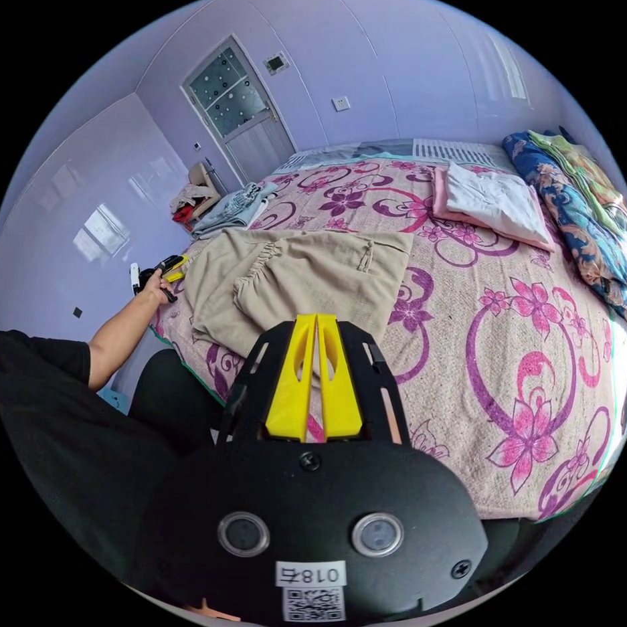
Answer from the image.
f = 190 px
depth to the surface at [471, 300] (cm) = 22
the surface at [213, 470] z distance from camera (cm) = 4
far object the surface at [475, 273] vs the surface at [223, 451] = surface at [475, 273]
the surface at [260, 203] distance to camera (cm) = 62
